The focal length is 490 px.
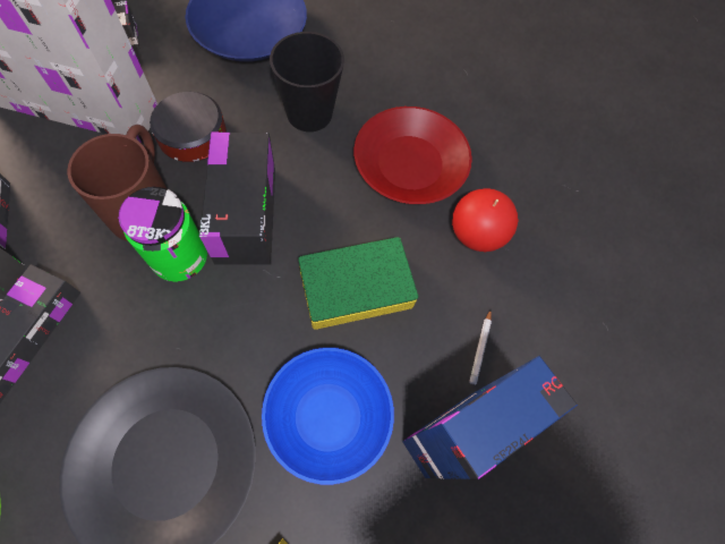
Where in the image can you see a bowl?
(327, 416)

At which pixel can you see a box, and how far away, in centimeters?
[491, 424], 32.1 centimeters

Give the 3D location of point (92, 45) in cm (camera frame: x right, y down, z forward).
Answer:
(-26.2, -21.9, 46.5)

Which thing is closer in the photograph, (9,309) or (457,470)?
(457,470)

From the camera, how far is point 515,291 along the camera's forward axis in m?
0.553

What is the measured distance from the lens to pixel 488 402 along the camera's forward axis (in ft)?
1.069

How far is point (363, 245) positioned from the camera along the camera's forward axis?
0.526 meters

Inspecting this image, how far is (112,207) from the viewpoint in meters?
0.475

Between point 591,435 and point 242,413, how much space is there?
348 mm

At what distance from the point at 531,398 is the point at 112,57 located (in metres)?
0.513

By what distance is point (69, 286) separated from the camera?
0.494m

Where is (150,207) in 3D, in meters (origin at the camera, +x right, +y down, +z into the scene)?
(-0.198, -0.060, 0.448)

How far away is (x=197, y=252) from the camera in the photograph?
0.505 m

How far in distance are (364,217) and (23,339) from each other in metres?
0.373

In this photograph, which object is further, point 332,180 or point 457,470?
point 332,180

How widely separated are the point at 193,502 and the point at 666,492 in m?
0.453

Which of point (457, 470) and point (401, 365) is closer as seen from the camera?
point (457, 470)

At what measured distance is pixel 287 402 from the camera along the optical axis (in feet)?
1.562

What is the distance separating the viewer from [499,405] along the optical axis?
326 mm
